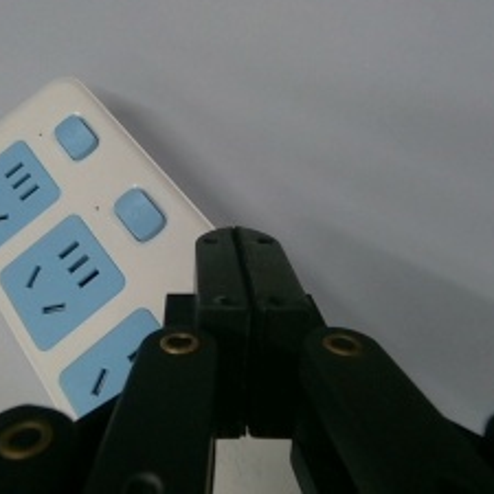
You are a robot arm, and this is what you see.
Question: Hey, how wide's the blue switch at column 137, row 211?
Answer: 0.012 metres

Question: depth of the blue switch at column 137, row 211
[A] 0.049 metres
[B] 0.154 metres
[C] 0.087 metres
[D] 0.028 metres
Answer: [B]

